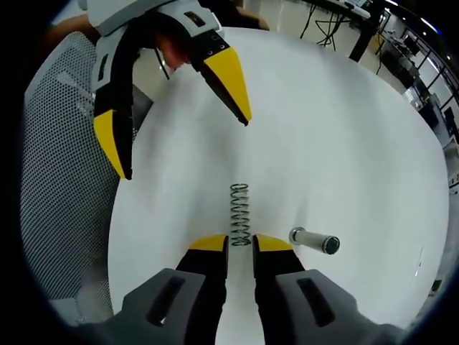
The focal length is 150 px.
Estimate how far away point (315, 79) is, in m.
0.18
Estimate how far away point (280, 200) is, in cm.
13.1
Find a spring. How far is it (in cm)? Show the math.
Position in the image: (239, 190)
Opposite edges: (240, 183), (241, 245)
Apparent size = √((241 − 240)² + (245 − 183)²) = 62 px
Physical size ≈ 5.5 cm
Distance from the camera = focal length × physical size / apparent size = 150 × 5.5 / 62 = 13.3 cm
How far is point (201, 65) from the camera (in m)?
0.08
